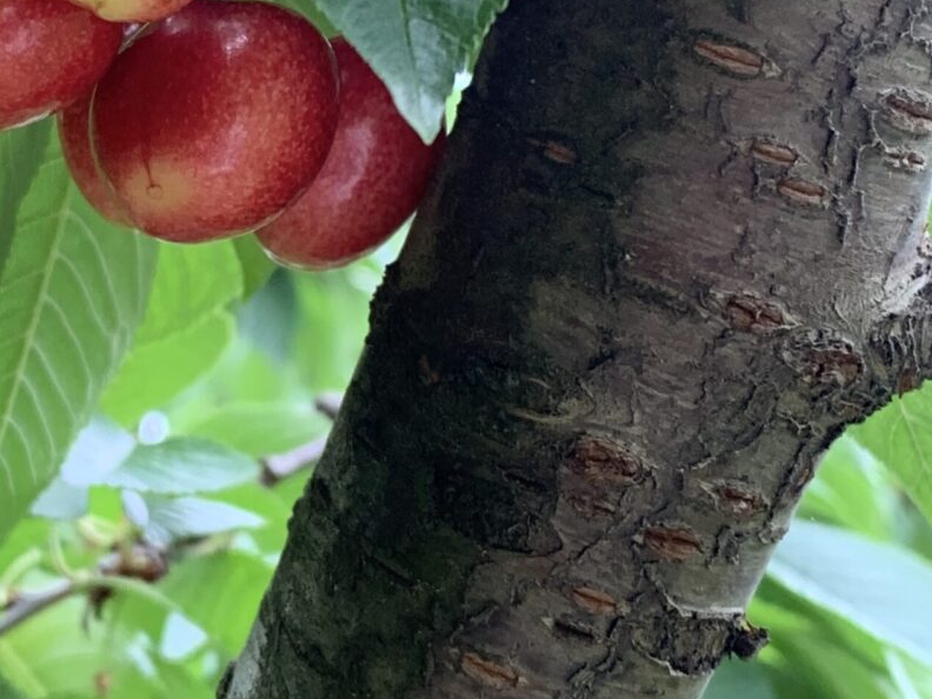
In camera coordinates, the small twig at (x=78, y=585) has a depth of 41.4 cm.
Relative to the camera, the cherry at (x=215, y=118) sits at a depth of 22.3 cm.
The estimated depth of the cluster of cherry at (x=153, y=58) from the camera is 23.2 cm.
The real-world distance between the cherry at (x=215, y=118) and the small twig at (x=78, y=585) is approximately 20.9 cm.
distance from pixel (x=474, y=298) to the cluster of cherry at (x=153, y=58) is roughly 4.0 cm
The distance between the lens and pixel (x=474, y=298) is 22.1 cm.
